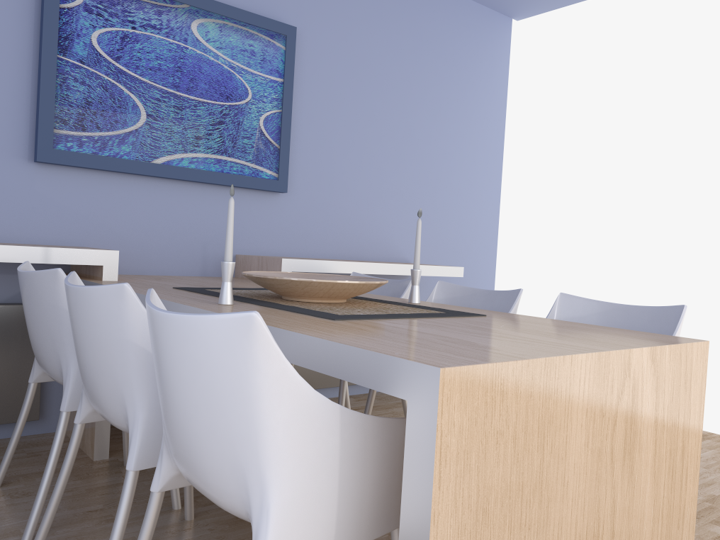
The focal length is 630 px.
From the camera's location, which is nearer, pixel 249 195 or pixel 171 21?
pixel 171 21

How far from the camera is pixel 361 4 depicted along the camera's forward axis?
12.4 feet

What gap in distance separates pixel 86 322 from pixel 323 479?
77 cm

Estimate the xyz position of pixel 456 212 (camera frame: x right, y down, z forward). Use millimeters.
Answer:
(681, -406, 4421)

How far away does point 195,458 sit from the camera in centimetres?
109

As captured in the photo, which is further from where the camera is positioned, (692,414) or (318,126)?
(318,126)

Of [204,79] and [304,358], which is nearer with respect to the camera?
[304,358]

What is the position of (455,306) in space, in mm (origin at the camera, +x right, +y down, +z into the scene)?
(342, 131, 2257)

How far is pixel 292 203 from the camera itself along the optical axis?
356cm

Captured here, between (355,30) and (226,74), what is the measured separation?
98 centimetres

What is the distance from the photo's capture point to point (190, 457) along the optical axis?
43.5 inches

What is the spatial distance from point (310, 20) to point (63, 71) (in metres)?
1.43

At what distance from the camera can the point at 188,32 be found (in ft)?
9.97

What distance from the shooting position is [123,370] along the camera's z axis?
57.0 inches

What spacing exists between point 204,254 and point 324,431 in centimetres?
234

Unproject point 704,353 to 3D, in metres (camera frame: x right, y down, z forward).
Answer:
(0.88, 0.21, 1.61)

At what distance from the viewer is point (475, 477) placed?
106 centimetres

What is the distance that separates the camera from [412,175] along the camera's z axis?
4.13m

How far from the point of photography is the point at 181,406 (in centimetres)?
109

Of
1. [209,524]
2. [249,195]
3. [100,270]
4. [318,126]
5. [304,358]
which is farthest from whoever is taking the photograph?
[318,126]

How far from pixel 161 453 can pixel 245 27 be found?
2.52 m

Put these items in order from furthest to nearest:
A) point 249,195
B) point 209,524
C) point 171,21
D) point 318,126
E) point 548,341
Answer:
point 318,126 → point 249,195 → point 171,21 → point 209,524 → point 548,341

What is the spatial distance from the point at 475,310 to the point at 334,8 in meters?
2.32
